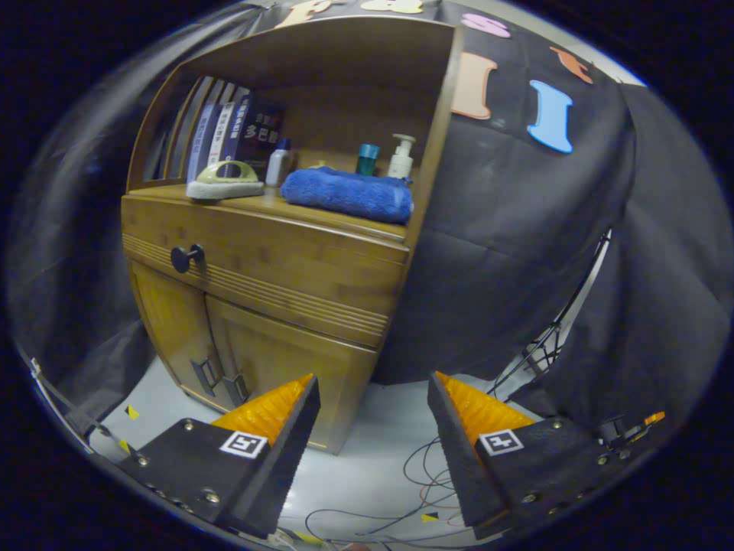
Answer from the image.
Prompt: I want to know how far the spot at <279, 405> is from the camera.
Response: 100 mm.

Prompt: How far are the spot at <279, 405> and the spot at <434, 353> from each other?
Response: 847 mm.

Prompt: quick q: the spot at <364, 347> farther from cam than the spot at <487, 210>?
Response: No.

